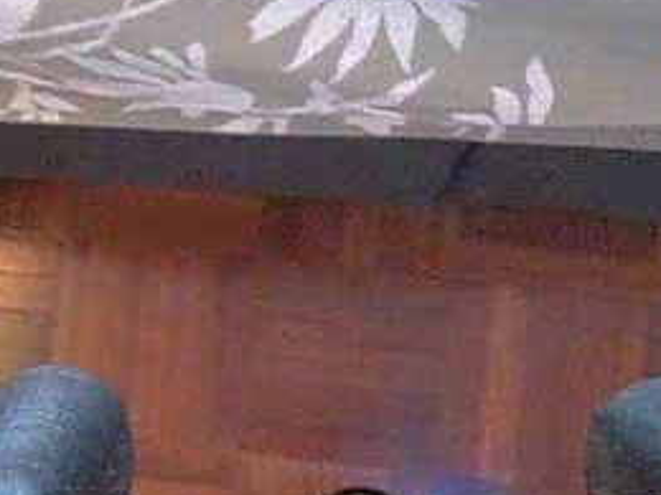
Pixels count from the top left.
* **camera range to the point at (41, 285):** 69.2 centimeters
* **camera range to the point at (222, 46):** 39.3 centimeters
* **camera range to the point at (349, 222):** 70.0 centimeters
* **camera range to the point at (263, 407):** 68.1 centimeters
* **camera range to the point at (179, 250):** 69.7 centimeters
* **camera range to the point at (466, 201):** 68.5 centimeters
